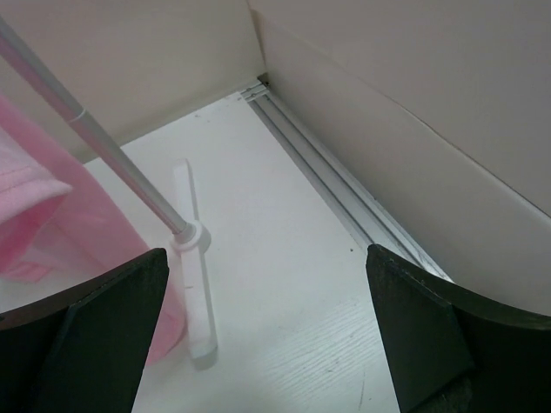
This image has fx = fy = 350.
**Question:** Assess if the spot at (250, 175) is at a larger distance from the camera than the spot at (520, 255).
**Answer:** Yes

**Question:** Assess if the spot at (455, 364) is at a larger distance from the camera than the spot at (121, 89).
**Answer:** No

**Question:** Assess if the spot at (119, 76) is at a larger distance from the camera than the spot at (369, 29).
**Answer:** Yes

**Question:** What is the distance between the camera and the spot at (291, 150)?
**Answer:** 25.0 in

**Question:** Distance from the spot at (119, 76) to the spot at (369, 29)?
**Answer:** 21.0 in

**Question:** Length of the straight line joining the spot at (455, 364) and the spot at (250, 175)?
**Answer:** 21.4 in

